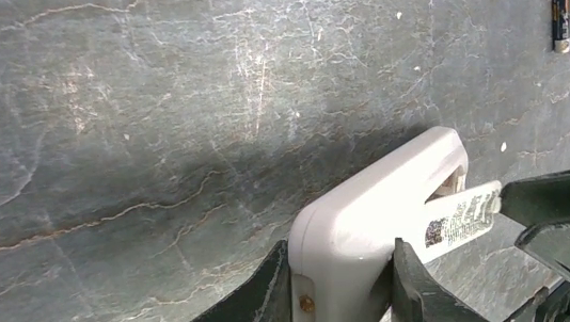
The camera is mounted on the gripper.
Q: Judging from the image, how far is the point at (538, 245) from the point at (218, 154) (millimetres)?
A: 119 mm
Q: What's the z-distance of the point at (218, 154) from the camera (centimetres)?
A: 14.4 cm
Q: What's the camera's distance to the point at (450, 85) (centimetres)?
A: 22.0 cm
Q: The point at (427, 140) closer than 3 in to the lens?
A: No
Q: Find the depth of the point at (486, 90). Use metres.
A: 0.243 m
